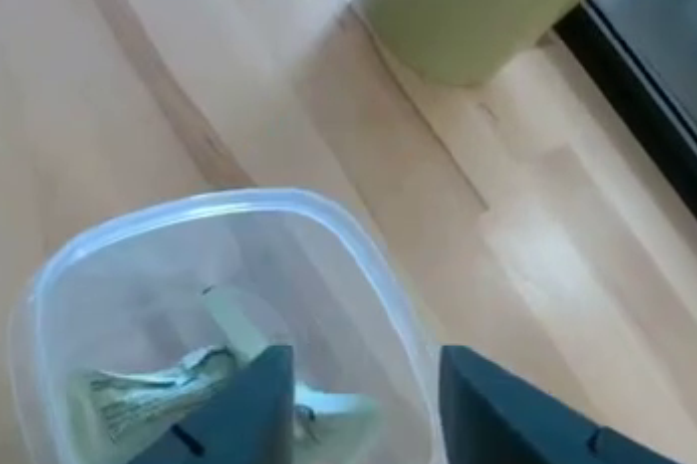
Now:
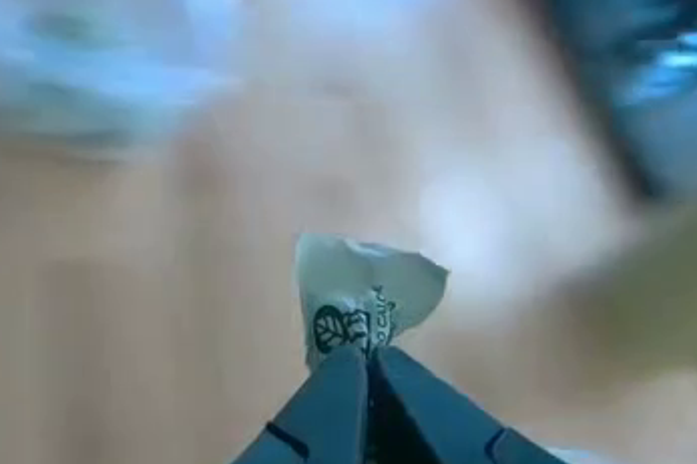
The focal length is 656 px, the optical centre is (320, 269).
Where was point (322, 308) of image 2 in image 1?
moved
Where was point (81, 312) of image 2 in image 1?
out of view
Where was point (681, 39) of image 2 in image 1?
out of view
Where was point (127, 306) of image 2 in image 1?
out of view
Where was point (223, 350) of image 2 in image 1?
out of view
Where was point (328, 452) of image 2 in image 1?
on the gripper
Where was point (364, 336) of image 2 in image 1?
moved
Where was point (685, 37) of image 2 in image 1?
out of view
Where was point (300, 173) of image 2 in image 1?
out of view
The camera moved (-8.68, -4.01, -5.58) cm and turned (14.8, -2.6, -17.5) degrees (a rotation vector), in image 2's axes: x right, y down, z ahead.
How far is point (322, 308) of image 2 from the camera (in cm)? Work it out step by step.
In image 1: it moved, so can't triangulate
Depth by eye ≈ 11.4 cm
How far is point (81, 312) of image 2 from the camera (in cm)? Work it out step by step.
In image 1: out of view, so can't triangulate
Depth by eye ≈ 21.2 cm
